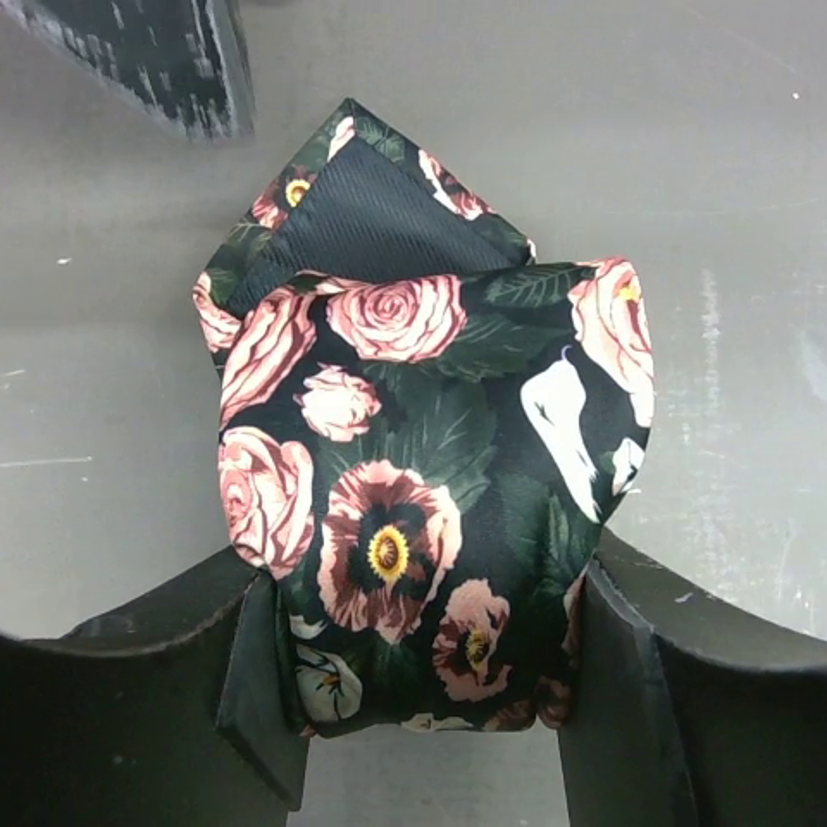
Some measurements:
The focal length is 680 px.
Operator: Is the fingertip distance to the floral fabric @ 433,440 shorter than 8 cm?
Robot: Yes
